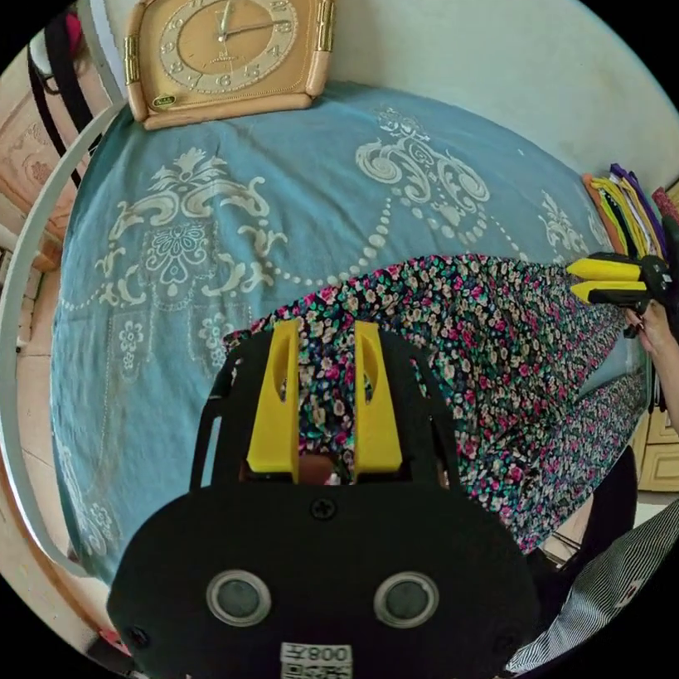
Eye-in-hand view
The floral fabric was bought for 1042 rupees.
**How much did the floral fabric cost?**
The floral fabric cost 1042 rupees.

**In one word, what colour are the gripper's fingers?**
Yellow

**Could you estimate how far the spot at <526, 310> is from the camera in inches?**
13.0 in

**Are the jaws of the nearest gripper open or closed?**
Open

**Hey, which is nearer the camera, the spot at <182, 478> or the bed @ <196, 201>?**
The spot at <182, 478>

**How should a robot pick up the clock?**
Grip its frame firmly, avoiding the face

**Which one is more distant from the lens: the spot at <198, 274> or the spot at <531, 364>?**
The spot at <531, 364>

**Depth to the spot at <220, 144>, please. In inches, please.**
12.1 in

